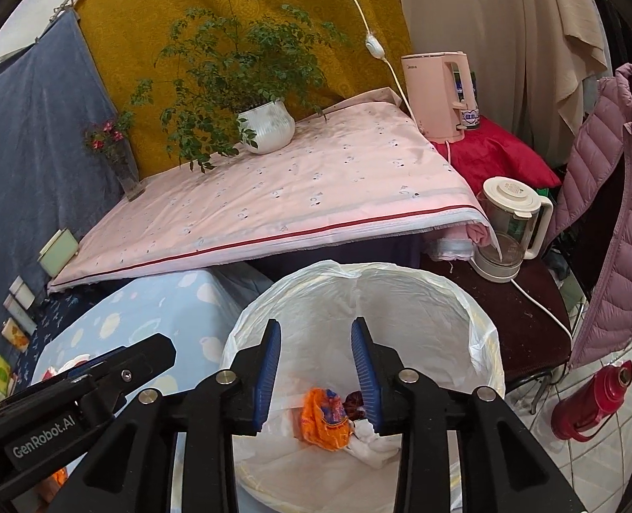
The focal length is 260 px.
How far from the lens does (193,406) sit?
61mm

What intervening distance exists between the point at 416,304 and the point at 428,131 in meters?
0.513

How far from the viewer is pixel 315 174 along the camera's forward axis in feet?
1.524

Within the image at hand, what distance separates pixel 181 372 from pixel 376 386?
26.1 centimetres

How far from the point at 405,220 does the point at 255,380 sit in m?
0.269

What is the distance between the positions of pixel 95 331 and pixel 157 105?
901 mm

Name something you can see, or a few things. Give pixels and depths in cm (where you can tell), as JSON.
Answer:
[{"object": "blender jug", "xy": [510, 228], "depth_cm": 47.8}, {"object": "red thermos", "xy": [590, 402]}, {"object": "orange wrapper", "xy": [324, 419], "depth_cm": 28.8}, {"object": "pink kettle", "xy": [441, 100], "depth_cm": 50.7}]

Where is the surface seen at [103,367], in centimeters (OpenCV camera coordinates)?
(-8.6, 4.4, 7.4)

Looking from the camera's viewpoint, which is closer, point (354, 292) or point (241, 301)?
point (354, 292)

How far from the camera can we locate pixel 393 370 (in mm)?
83

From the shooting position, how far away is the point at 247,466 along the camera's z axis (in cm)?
14.8

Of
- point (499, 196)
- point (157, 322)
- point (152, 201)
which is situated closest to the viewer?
point (157, 322)

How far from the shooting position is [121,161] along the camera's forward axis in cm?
88.4

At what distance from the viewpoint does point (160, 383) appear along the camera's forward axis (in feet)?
0.800

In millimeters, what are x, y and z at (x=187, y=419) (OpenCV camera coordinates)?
(-39, 49, 61)

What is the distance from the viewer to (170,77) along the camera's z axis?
27.66 inches

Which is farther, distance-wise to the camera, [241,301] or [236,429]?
[241,301]

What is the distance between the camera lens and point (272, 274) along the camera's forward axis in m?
0.603
